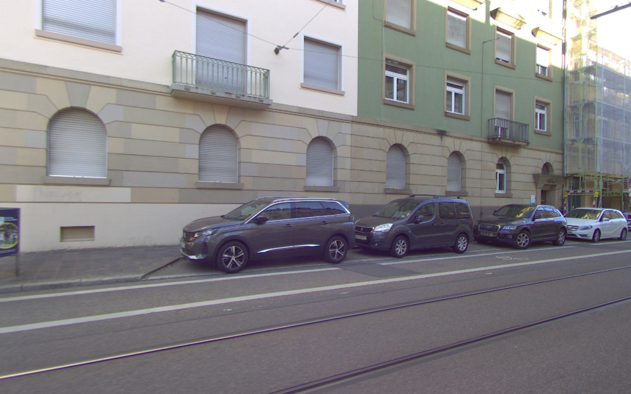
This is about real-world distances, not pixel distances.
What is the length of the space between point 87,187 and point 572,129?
2502 cm

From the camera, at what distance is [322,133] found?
46.1 ft

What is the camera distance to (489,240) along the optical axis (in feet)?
47.9

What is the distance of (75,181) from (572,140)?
90.4ft

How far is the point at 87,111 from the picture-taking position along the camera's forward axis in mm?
10182

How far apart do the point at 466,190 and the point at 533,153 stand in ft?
21.2

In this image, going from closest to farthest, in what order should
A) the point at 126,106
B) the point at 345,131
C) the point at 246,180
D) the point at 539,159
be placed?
the point at 126,106 → the point at 246,180 → the point at 345,131 → the point at 539,159

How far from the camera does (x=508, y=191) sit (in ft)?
66.3

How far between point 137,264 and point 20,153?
4.65m

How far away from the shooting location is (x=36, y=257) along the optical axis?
26.9ft

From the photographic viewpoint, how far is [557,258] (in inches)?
404

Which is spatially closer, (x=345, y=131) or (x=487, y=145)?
(x=345, y=131)

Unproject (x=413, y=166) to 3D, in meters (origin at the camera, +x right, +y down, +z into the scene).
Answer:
(4.41, -1.31, 16.44)

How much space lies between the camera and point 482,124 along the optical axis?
19.1 metres

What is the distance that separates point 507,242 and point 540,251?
2.91 metres

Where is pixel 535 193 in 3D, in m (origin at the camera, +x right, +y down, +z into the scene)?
(13.00, -0.21, 21.63)

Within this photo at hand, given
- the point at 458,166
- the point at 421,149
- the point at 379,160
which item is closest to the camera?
the point at 379,160

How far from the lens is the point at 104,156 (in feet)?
33.3

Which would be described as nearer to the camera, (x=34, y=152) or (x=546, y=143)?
(x=34, y=152)

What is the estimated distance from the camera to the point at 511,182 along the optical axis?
20.5 meters

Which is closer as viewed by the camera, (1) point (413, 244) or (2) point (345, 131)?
(1) point (413, 244)

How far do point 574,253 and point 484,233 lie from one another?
3.20 meters

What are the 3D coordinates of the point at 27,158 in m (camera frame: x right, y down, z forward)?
(-7.40, -0.94, 9.24)
